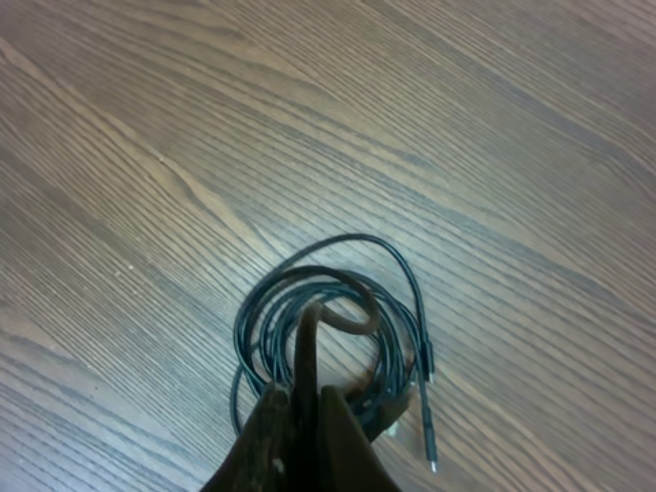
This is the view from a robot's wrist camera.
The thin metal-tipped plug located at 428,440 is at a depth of 32cm.
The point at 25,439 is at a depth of 32cm.
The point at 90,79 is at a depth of 36cm.
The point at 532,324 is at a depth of 34cm.
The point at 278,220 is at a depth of 34cm.
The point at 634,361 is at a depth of 34cm.
